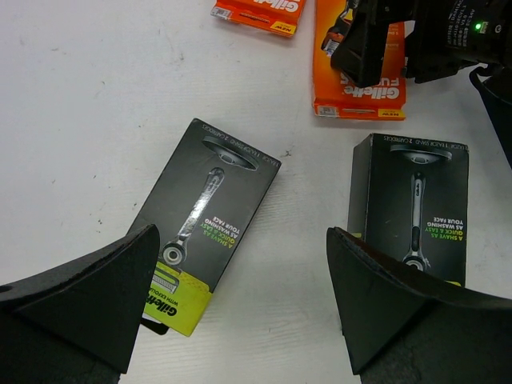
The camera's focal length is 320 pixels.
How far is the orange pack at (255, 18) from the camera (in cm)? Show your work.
Physical span ≈ 8.8 cm
Edges: (220, 18), (298, 18)
Span in the image = 298 − 220 = 78 px
Depth = focal length × physical span ÷ span in the image = 320 × 8.8 ÷ 78 = 36.1 cm
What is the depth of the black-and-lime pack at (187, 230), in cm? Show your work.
Physical span ≈ 17.9 cm
Edges: (145, 312), (236, 138)
Span in the image = √((236 − 145)² + (312 − 138)²) = 196 px
Depth = focal length × physical span ÷ span in the image = 320 × 17.9 ÷ 196 = 29.2 cm
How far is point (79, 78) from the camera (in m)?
0.365
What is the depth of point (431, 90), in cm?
36.5
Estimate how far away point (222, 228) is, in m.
0.289
